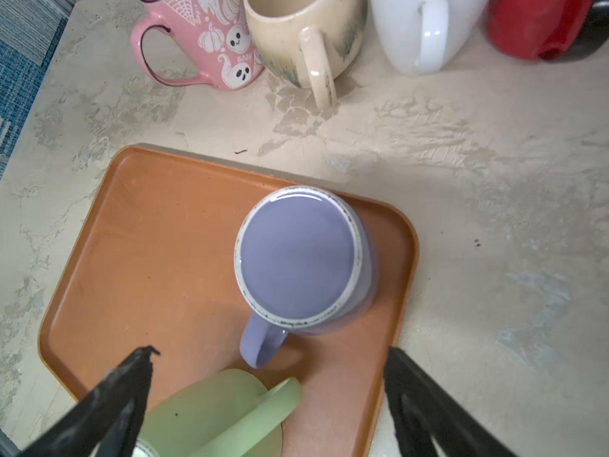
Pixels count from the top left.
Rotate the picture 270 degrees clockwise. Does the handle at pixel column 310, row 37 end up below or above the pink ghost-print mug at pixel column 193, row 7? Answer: above
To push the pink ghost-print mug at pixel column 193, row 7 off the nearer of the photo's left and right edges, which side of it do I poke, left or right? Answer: right
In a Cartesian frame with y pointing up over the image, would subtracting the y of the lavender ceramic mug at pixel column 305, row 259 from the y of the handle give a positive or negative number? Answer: positive
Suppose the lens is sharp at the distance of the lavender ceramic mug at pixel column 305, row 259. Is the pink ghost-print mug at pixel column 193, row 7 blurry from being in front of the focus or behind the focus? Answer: behind the focus
